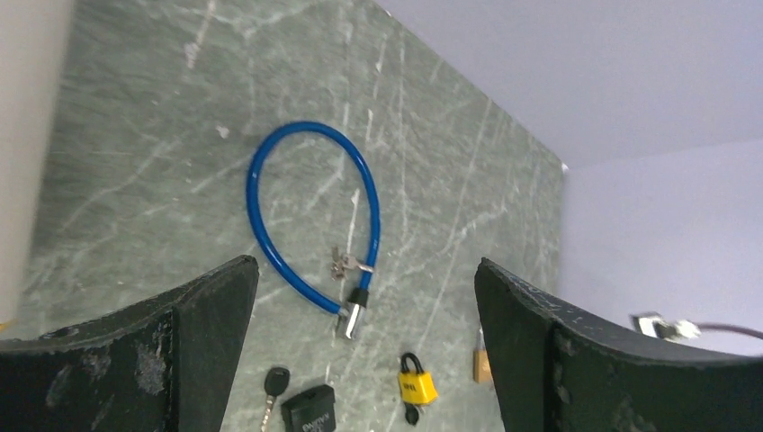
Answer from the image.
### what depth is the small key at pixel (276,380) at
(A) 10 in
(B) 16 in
B

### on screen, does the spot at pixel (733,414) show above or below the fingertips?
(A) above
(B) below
B

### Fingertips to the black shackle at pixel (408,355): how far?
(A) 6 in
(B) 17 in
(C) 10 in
B

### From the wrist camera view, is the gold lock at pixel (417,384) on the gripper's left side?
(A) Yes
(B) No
B

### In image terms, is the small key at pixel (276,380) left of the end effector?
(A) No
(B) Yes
B

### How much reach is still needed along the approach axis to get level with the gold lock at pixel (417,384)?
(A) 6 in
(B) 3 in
B

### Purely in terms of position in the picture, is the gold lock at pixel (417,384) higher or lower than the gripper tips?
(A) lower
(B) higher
A

